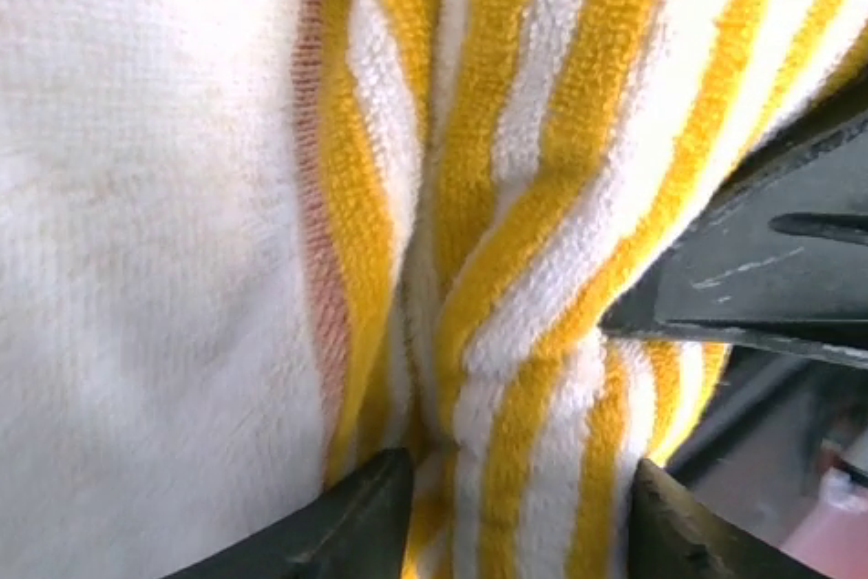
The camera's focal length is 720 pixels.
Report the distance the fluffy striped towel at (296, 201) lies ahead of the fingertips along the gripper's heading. Approximately 6 mm.
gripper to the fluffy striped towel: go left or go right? Left.
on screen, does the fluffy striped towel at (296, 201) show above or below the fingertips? Above.
